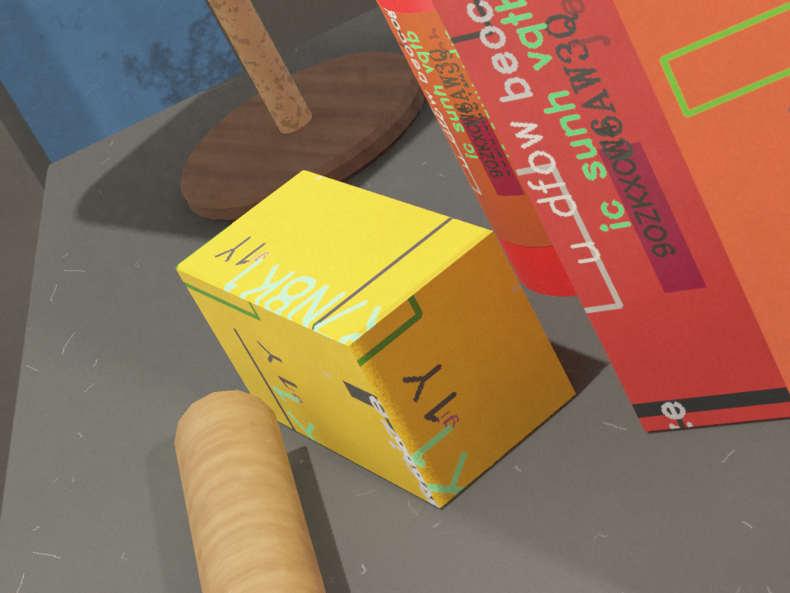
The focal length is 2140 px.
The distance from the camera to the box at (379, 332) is 17.4 inches.
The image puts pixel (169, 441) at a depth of 21.2 inches.
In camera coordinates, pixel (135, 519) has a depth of 20.3 inches.
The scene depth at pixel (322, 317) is 17.8 inches.
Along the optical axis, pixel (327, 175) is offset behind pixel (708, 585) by 8.5 inches.
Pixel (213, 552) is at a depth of 17.3 inches.
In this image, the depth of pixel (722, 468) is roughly 16.9 inches.
